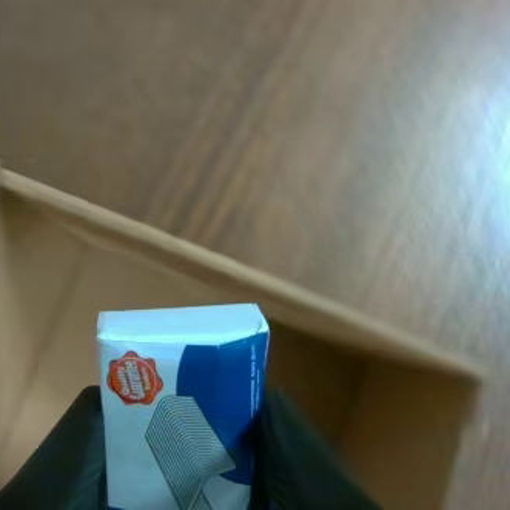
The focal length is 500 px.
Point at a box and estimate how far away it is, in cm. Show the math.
Position in the image: (181, 355)
Endpoints: (102, 406), (259, 406)
Apparent size = 259 − 102 = 157 px
True size ≈ 2.6 cm
Depth = focal length × true size ÷ apparent size = 500 × 2.6 ÷ 157 = 8.3 cm
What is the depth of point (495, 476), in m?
0.20
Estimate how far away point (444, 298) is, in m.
0.21
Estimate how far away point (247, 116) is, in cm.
23.6
